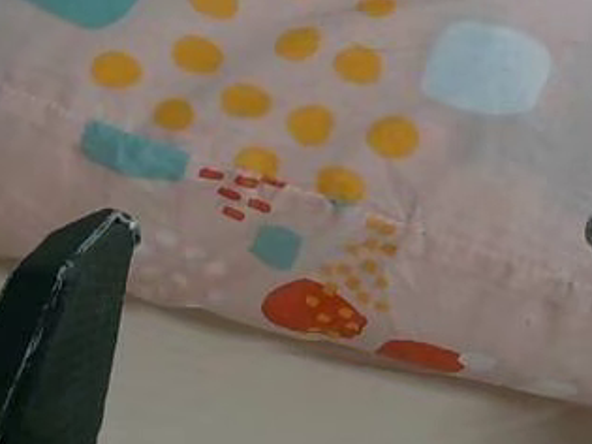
What's the camera depth reading for pixel <545, 301>? Roughly is fine. Say it as you would aloud. Twenty-six centimetres
What's the camera depth reading for pixel <62, 83>? Roughly is fine. Say it as you would aloud. Twenty-six centimetres
What's the camera depth reading for pixel <68, 347>? Roughly is fine. Say it as you would aloud. Nine centimetres
What's the camera depth reading for pixel <34, 12>? Roughly is fine. Say it as you would aloud. Twenty-six centimetres
What's the camera depth reading for pixel <491, 172>? Roughly is fine. Say it as you would aloud. Twenty-five centimetres
What's the camera depth reading for pixel <303, 40>? Roughly is fine. Say it as you would aloud. Twenty-six centimetres
What's the camera depth reading for pixel <290, 153>? Roughly is fine. Say it as you would aloud. Twenty-six centimetres
